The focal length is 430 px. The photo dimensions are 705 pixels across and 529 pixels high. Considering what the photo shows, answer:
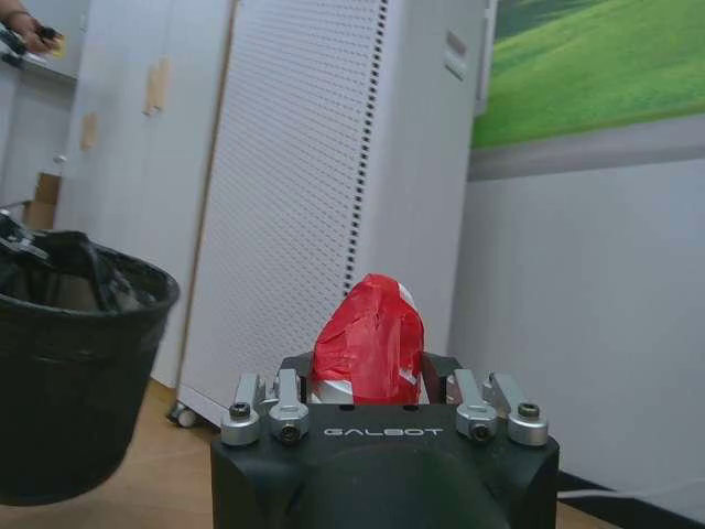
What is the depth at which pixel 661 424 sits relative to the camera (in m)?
0.773

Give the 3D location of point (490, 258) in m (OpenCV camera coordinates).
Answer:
(0.352, -0.023, 1.051)

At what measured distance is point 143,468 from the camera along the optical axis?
2.572 ft

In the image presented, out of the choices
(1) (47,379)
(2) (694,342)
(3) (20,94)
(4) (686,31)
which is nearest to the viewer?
(1) (47,379)

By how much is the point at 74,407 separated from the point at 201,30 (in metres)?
1.105

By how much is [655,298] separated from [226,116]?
1001mm

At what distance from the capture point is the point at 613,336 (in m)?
0.844

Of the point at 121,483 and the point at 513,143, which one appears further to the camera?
the point at 513,143

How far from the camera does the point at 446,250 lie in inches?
33.02

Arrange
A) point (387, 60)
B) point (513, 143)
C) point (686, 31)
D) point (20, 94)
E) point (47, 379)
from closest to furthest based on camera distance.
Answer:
point (47, 379)
point (387, 60)
point (686, 31)
point (513, 143)
point (20, 94)

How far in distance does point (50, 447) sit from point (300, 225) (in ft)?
1.571

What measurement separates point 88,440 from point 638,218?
0.981 meters

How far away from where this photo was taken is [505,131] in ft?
3.483

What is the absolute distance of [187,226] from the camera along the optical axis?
1105mm

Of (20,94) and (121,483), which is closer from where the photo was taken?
(121,483)

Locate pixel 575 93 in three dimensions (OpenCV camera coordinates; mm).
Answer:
(509, -389, 950)

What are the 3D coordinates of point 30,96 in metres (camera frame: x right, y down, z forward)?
(-1.894, -1.028, 2.565)

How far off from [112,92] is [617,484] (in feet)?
6.829

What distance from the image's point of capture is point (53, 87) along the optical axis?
2.628m

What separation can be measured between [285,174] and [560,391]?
2.365 ft

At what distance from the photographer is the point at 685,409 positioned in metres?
0.752

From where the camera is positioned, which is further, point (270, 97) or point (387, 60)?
point (270, 97)

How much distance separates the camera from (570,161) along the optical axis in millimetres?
942
